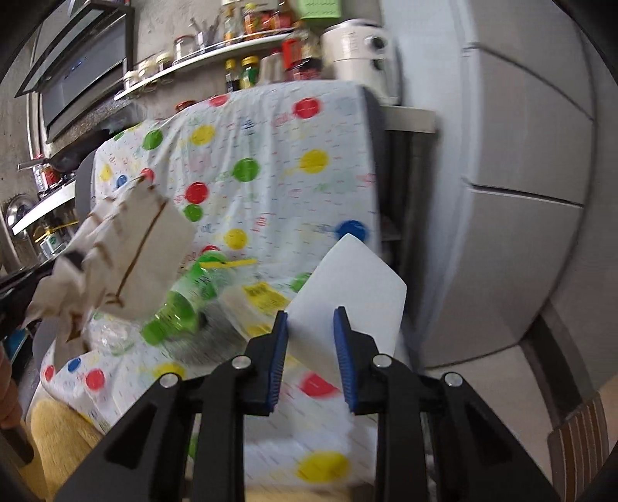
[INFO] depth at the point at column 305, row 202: 39 centimeters
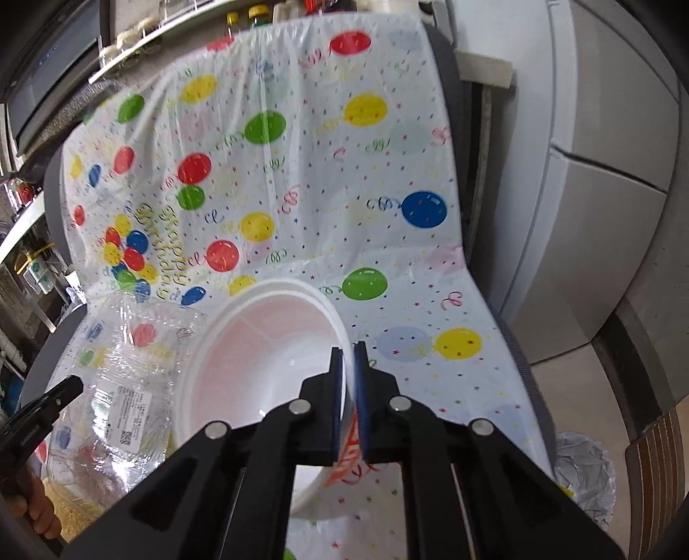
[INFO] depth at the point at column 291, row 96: 25 centimeters
